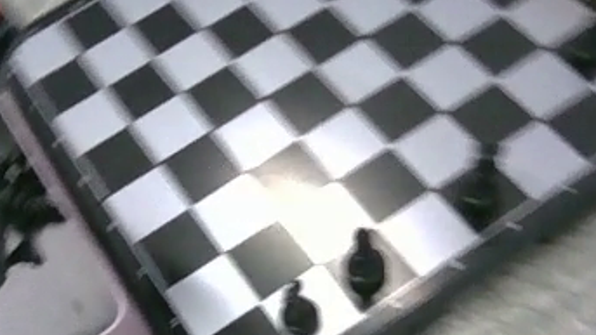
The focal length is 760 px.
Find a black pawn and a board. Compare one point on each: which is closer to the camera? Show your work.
Black pawn: at (364, 261), depth: about 32.8 cm
Board: at (271, 87), depth: about 38.8 cm
Compare the depths: 32.8 < 38.8
Closer to the camera: black pawn
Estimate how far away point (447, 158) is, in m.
0.351
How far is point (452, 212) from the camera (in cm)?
33.8
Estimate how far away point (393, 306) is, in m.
0.323
